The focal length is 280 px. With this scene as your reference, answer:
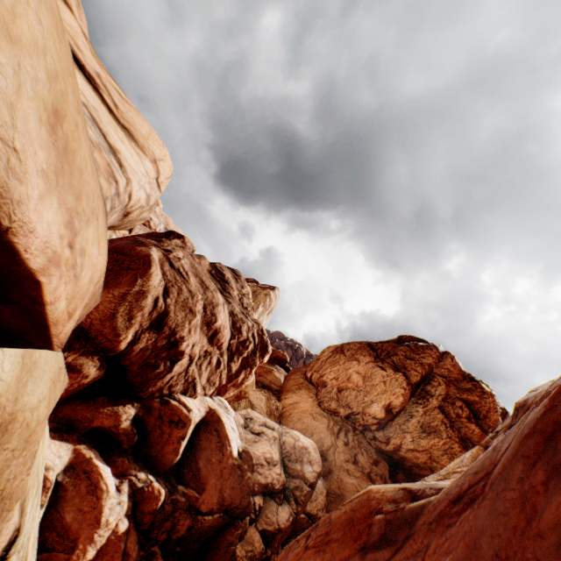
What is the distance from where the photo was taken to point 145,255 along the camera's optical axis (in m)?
15.9

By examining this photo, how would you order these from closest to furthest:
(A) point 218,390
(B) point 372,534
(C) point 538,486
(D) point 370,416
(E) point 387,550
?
1. (C) point 538,486
2. (E) point 387,550
3. (B) point 372,534
4. (A) point 218,390
5. (D) point 370,416

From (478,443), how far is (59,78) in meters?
35.6

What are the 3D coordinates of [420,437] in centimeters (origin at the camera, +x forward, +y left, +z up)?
(2833, -1412, -1589)

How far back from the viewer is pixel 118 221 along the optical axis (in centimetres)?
430

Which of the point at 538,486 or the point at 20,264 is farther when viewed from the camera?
the point at 538,486

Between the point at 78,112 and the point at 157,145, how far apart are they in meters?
4.65

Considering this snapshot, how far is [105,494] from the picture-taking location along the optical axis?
450 inches

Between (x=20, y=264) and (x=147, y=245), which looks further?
(x=147, y=245)

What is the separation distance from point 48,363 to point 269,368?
45723 millimetres

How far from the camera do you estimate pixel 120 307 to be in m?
13.6

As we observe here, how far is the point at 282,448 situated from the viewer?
27516 millimetres

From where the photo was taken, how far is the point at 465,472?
209 inches

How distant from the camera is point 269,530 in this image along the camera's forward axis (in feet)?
77.8

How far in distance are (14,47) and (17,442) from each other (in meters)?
4.00

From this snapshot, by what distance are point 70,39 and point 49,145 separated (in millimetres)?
4954

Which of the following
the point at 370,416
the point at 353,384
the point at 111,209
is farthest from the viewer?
the point at 353,384

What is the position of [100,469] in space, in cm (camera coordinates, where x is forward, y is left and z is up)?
(1192, 766, -803)

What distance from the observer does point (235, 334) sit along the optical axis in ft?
71.2

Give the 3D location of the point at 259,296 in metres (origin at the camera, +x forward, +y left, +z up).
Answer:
(41.31, 3.03, -2.39)

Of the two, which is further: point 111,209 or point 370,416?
point 370,416

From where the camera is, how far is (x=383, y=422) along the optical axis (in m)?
29.7

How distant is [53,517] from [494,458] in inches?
583
